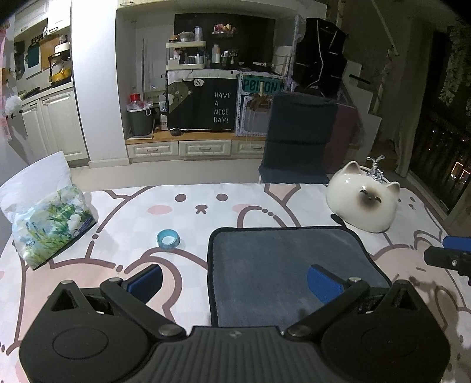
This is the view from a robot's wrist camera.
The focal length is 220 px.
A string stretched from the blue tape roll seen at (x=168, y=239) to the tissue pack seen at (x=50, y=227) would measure 9.3 in.
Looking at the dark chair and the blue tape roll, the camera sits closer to the blue tape roll.
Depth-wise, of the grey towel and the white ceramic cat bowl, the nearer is the grey towel.
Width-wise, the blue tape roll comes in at 1.6 in.
